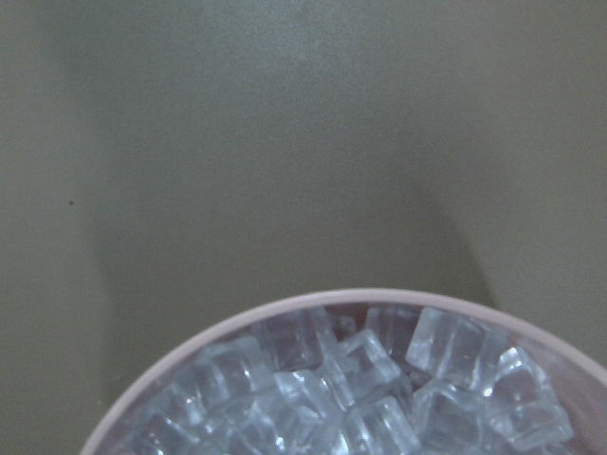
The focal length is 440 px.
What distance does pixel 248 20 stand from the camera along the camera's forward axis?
0.219m

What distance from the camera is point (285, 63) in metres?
0.218

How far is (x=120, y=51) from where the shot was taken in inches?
8.82

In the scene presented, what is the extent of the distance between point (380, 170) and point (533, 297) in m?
0.096

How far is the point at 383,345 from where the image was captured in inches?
6.31

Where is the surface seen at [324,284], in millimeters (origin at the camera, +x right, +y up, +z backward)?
(10, -30, -220)

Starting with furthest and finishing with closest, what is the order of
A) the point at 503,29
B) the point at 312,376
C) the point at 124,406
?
the point at 503,29 > the point at 312,376 > the point at 124,406

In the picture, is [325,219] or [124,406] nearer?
[124,406]

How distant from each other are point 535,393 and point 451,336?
0.036 meters

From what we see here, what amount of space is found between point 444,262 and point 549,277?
0.166ft

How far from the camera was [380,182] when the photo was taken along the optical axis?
21.7cm

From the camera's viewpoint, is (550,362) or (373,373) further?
(373,373)

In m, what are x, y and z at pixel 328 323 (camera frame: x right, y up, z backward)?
(0.008, -0.034, -0.154)

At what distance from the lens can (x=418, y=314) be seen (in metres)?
0.152

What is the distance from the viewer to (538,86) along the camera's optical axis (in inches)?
8.24

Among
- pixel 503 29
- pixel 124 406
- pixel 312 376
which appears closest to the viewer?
pixel 124 406

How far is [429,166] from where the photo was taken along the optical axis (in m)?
0.214

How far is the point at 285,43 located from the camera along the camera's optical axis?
0.218 metres

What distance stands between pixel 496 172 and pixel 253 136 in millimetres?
120

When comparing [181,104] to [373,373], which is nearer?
[373,373]

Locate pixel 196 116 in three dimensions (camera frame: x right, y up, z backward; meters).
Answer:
(-0.055, 0.056, -0.222)

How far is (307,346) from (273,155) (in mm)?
103

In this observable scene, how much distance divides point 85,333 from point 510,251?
220 millimetres
